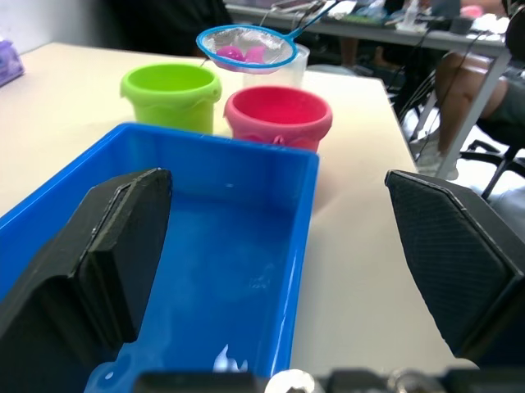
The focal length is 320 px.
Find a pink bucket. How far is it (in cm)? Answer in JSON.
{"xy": [287, 116], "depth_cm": 37.5}
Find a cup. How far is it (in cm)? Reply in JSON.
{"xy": [174, 96], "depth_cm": 33.4}
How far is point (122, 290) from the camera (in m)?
0.061
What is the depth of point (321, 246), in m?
0.295
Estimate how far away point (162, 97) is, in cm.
33.3
